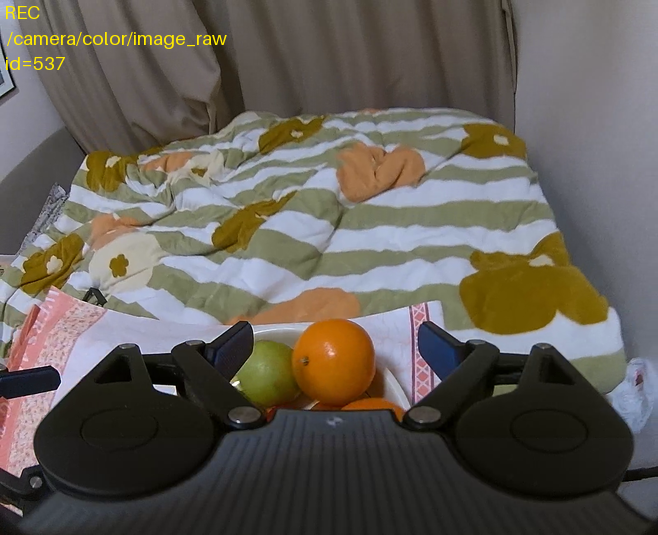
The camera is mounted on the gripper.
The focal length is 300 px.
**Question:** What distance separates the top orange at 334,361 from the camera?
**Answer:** 181 mm

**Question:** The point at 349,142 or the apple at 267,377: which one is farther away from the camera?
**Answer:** the point at 349,142

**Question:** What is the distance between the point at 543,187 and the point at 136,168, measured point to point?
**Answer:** 1397 mm

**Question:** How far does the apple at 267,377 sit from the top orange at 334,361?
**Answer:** 55 mm

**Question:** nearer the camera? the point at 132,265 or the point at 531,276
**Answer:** the point at 531,276

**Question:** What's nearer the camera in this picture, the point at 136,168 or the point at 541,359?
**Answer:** the point at 541,359

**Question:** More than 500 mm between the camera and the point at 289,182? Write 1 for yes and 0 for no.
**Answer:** 1

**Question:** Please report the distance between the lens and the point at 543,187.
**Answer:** 816 mm

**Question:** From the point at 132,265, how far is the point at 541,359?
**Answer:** 849 mm

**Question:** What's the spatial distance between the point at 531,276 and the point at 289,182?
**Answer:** 607 mm

